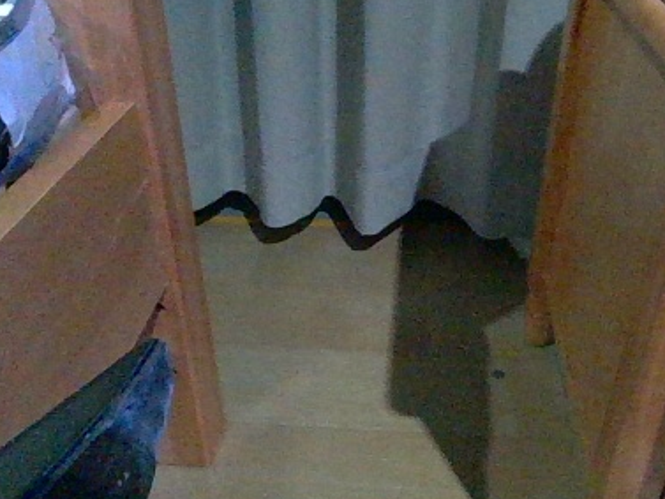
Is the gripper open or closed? This cannot be determined with certainty, as only one dark object that may be part of the gripper is visible at the lower left.
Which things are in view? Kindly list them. Curtain, floor, wooden furniture, shadow, dark object at lower left
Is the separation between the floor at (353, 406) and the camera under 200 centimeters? Yes.
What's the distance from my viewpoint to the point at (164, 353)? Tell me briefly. The point at (164, 353) has a depth from the camera of 10.3 centimeters.
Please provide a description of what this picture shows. The picture shows a pale floor between two pieces of wooden furniture, with a long light-coloured curtain hanging behind and a dark object protruding from the lower left corner.
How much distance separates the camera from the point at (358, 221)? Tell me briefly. From where the picture was taken, the point at (358, 221) is about 101.8 centimeters away.
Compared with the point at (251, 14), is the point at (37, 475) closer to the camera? Yes.
